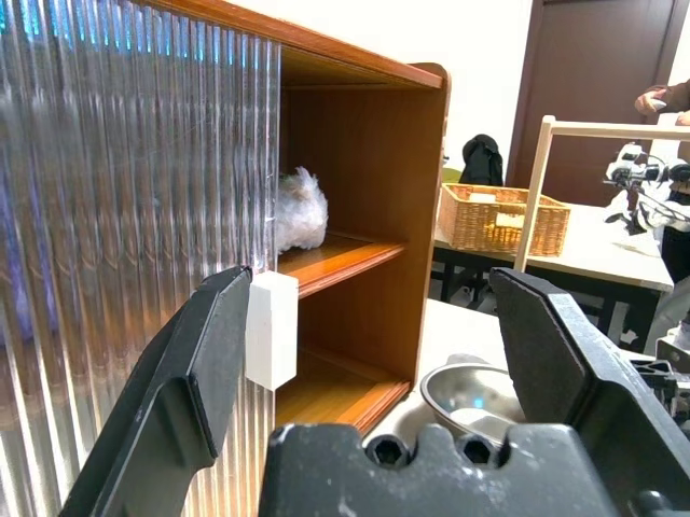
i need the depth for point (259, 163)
Around 211 mm.
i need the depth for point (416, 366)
Around 492 mm.
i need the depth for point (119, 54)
Around 149 mm.
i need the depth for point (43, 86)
Around 133 mm.
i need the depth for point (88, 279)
Around 154 mm.
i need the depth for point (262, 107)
Around 208 mm.
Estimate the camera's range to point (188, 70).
Close to 173 mm.
